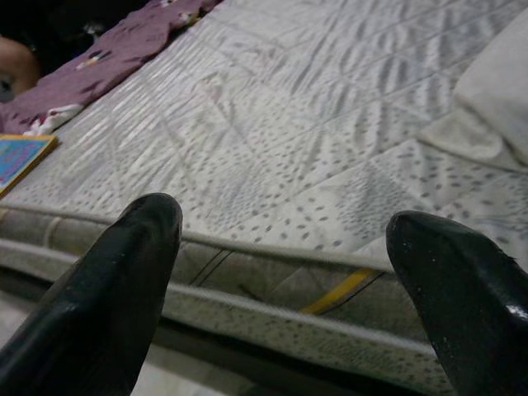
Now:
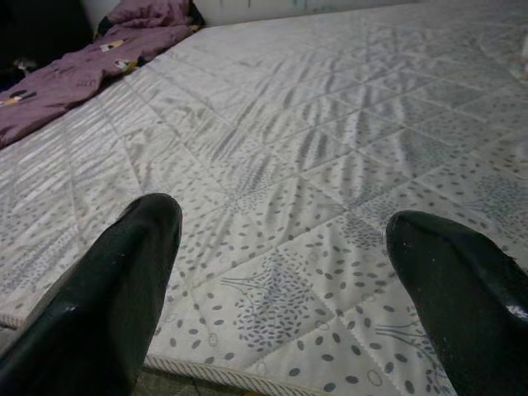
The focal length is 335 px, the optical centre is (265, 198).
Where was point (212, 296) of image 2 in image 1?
[313, 200]
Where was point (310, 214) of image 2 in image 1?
[398, 130]
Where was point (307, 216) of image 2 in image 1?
[394, 133]
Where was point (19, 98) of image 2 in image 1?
[97, 58]
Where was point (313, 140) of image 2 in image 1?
[392, 67]
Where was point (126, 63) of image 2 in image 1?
[189, 15]
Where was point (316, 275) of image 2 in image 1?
[410, 180]
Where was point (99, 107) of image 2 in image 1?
[171, 58]
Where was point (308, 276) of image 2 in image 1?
[402, 181]
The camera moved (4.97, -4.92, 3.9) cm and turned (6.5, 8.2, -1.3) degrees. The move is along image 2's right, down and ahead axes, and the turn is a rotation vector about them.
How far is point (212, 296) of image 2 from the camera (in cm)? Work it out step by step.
Match in image 1: (313, 200)
Lens distortion: small
Without the rotation = (313, 200) rotated by (-6.5, -8.2, 1.3) degrees = (264, 239)
Parallax in y = 239 - 296 = -57 px
Pixels from centre = 239 - 198 = 41 px
Depth = (focal length × move down - pixels from centre × move ahead) / parallax = (335 × (-4.92) - 41 × 3.9) / (-57) = (-1648.2 - 159.9) / (-57) = -1808.1 / (-57) = 31.7 cm
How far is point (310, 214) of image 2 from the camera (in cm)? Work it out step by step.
Match in image 1: (398, 130)
Lens distortion: small
Without the rotation = (398, 130) rotated by (-6.5, -8.2, 1.3) degrees = (345, 173)
Parallax in y = 173 - 214 = -41 px
Pixels from centre = 173 - 198 = -25 px
Depth = (focal length × move down - pixels from centre × move ahead) / parallax = (335 × (-4.92) - (-25) × 3.9) / (-41) = (-1648.2 - (-97.5)) / (-41) = -1550.7 / (-41) = 37.8 cm
